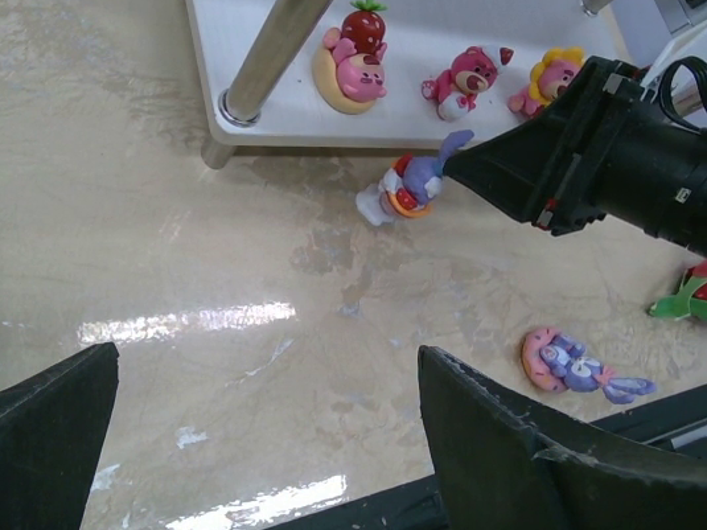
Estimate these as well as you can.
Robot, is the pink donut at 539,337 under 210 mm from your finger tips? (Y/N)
N.
